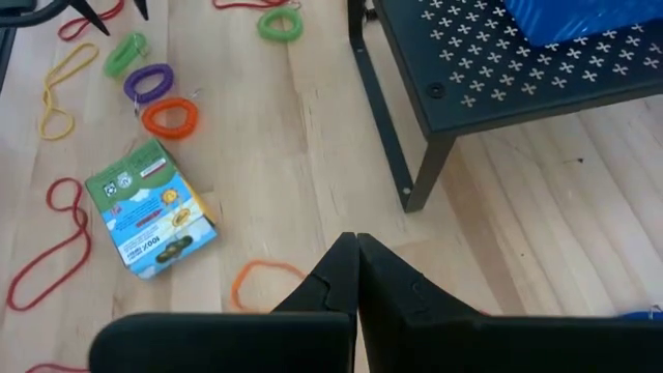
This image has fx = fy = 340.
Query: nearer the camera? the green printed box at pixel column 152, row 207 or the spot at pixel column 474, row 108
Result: The spot at pixel column 474, row 108, I think.
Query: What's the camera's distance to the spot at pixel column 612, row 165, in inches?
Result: 11.5 inches or so.
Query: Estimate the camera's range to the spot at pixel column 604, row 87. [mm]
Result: Approximately 165 millimeters.
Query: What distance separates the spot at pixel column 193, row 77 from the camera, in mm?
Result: The spot at pixel column 193, row 77 sits about 368 millimeters away.
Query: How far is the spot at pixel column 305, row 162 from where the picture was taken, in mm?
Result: Estimated at 316 millimeters.
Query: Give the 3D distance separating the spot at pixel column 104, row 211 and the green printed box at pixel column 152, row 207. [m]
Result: Somewhere around 0.043 meters.
